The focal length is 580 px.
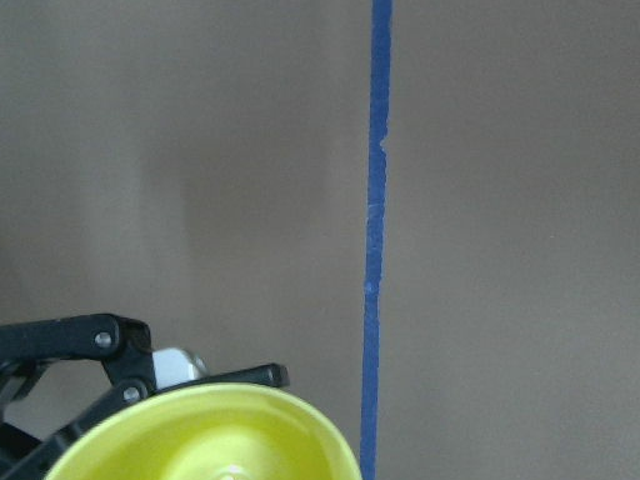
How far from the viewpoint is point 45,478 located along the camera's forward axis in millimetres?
158

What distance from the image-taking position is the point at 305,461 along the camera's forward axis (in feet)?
0.604

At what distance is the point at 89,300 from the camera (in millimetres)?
415

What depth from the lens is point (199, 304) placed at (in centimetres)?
37.6

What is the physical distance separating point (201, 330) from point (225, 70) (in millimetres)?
171

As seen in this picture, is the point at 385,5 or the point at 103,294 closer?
the point at 385,5

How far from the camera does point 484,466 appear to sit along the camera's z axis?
0.336 metres

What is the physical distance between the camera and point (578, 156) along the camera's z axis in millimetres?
261

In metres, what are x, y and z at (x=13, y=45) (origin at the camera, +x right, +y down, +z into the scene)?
(-0.199, -0.126, 0.361)

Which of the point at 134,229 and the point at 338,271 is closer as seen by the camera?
the point at 338,271

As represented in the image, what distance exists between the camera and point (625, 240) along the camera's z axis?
266 millimetres

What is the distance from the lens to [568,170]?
0.867 feet

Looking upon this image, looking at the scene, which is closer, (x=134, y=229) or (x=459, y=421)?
(x=459, y=421)

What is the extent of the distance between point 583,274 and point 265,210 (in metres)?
0.168

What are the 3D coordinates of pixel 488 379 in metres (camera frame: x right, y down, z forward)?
(0.090, 0.075, 0.316)

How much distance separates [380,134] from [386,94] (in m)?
0.020

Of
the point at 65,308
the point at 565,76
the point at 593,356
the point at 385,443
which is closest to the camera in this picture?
the point at 565,76

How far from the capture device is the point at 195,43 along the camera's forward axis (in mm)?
312

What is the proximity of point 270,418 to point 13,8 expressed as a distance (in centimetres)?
31.9

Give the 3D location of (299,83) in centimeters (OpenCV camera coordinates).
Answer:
(-1.1, -8.2, 29.8)

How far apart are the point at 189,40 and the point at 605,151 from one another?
218 mm

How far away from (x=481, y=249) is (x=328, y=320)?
0.101 meters

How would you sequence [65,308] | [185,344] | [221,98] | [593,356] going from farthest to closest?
[65,308]
[185,344]
[221,98]
[593,356]
